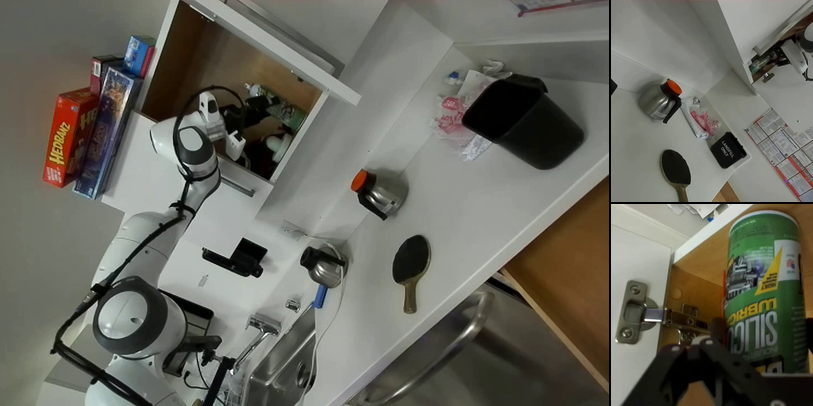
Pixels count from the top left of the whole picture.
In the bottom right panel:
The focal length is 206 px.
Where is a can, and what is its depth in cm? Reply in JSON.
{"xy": [766, 268], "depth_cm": 14.8}
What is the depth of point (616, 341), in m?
0.191
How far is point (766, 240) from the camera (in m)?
0.155
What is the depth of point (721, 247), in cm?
22.1
